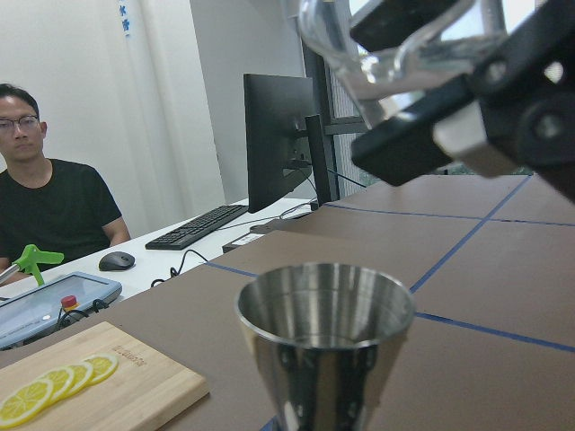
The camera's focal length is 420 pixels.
> What's the distance from my viewpoint to point [402, 385] in inches? Answer in JSON.
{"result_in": 15.9}
> How far does the seated person lie from the point of view of this shot in inches? Answer in JSON.
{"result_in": 59.4}
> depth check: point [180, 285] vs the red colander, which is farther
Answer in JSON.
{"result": null}
